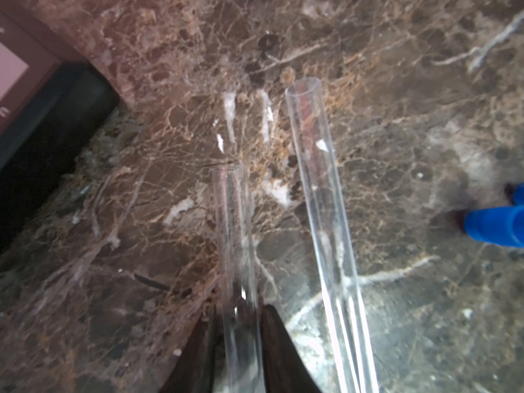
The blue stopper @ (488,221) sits 0.113 m from the gripper's fingertips.
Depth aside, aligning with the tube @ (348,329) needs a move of 0.051 m right and 0.009 m down.
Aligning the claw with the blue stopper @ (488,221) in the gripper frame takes 0.107 m right and 0.035 m up.
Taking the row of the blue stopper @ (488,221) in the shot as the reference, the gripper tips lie below it.
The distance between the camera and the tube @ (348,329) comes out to 0.099 m.
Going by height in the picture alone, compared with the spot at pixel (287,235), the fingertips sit lower.
